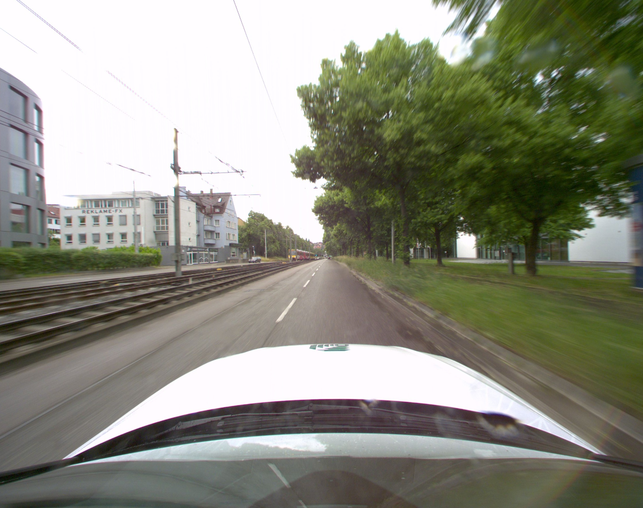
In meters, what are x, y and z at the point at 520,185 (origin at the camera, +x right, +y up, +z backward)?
(9.19, 3.14, -11.38)

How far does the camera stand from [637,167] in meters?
7.08

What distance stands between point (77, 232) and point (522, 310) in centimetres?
6098

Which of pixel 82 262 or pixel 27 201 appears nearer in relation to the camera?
pixel 82 262

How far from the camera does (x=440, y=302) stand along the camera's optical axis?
5337 millimetres

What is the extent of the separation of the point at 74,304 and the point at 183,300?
3779 mm

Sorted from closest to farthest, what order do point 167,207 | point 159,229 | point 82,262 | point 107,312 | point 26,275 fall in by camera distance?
point 107,312 → point 26,275 → point 82,262 → point 159,229 → point 167,207

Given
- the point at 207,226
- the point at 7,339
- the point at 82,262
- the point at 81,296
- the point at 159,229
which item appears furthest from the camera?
the point at 207,226

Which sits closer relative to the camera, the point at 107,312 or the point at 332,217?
the point at 107,312

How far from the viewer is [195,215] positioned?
51094mm

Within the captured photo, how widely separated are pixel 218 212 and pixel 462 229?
52.4 m

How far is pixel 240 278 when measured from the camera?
16.6 metres

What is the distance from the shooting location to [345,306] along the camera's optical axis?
7134 millimetres

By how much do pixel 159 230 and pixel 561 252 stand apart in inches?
2514

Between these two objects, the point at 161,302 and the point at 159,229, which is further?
the point at 159,229

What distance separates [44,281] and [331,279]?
18.9 meters

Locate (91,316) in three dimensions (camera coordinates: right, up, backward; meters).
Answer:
(-6.10, -1.64, -6.25)

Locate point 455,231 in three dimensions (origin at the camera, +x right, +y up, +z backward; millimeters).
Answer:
(12665, 2063, -23475)

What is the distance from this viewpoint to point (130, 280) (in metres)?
14.4

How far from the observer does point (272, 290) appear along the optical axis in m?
10.4

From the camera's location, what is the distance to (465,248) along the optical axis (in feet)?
179

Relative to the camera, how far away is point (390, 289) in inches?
354

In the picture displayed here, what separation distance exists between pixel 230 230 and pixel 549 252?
6270 cm
